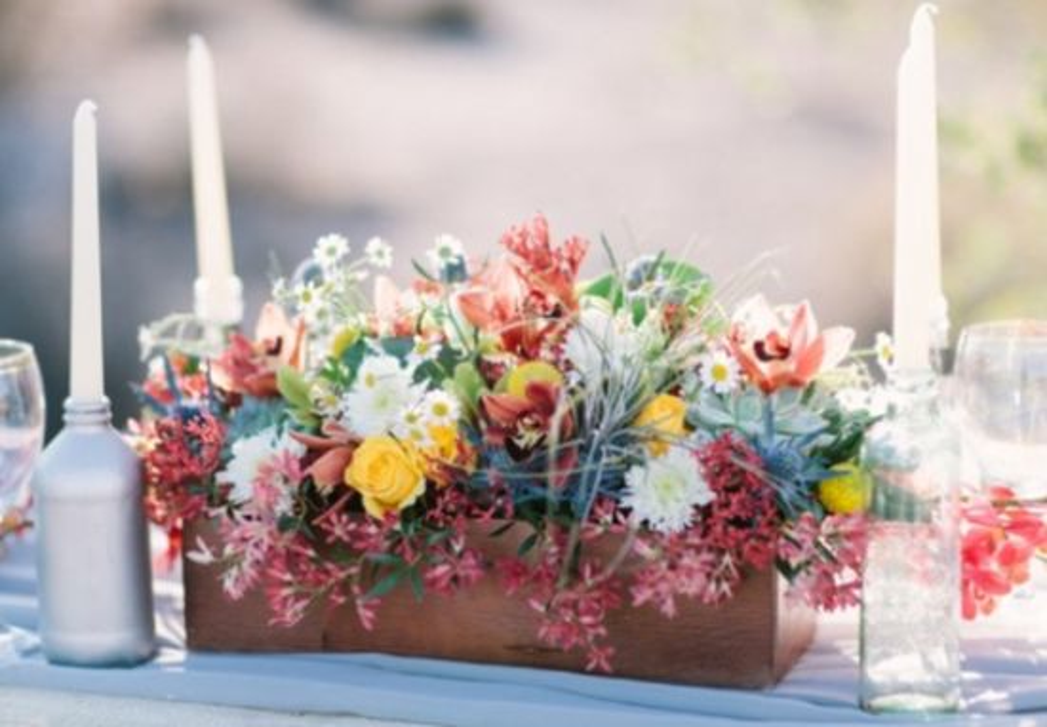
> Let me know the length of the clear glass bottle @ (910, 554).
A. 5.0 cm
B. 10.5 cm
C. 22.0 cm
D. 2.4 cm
C
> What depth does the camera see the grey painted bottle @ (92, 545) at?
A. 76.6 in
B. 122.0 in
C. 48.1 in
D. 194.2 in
A
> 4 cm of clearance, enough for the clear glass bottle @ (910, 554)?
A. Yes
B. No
B
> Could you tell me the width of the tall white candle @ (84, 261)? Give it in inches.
0.7 in
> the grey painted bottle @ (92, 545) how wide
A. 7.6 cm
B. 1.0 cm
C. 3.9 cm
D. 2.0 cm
A
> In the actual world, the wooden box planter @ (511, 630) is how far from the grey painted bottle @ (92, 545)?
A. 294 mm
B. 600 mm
A
